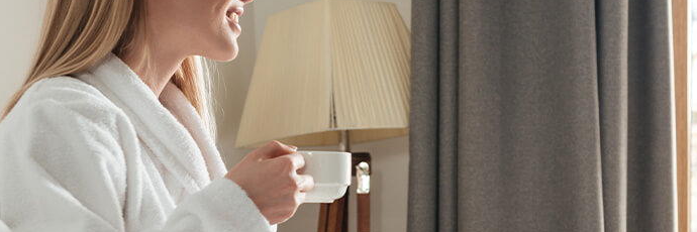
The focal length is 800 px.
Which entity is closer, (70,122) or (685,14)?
(70,122)

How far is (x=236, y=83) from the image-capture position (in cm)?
235

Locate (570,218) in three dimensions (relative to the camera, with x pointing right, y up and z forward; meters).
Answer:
(0.56, -0.26, 2.01)

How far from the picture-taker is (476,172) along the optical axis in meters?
2.05

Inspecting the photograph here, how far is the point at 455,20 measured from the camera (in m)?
2.12

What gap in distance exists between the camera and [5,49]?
4.56 ft

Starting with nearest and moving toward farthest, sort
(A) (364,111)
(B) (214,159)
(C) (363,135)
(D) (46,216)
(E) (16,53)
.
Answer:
(D) (46,216)
(B) (214,159)
(E) (16,53)
(A) (364,111)
(C) (363,135)

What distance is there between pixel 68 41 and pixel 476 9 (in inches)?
51.0

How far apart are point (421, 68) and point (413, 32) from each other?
10 cm

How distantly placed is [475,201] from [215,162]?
1086 millimetres

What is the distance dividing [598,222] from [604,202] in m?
0.08

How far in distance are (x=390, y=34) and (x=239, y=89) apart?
0.59 m

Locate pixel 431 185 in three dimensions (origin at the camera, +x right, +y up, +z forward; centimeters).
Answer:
(22, -18, 210)

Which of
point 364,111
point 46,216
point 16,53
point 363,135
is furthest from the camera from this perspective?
point 363,135

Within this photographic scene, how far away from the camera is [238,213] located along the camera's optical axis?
797 mm

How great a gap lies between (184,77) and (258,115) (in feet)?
2.40

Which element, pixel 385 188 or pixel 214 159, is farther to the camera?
pixel 385 188

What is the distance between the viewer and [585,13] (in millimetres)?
2003

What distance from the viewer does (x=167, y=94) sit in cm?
119

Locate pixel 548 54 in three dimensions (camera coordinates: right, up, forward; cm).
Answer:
(52, 16, 205)

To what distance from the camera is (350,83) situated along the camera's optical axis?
6.12ft

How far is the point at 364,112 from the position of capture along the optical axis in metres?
1.86

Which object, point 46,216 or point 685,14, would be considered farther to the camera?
point 685,14
